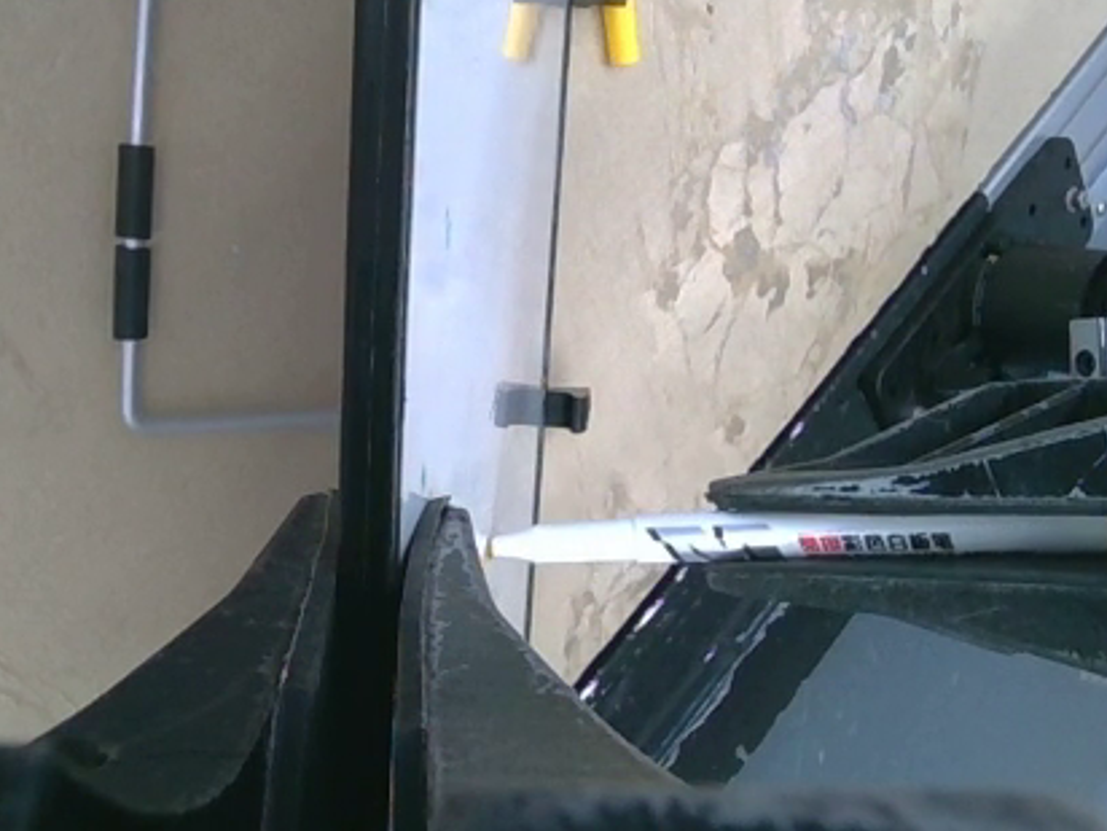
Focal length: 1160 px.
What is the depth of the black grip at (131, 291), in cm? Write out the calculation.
Physical size ≈ 2.7 cm
Edge pixels: (131, 248), (131, 340)
Apparent size = 340 - 248 = 92 px
Depth = focal length · physical size / apparent size = 1160 · 2.7 / 92 = 34.0 cm
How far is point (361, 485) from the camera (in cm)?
11.1
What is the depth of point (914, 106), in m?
0.548
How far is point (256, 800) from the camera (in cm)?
6.4
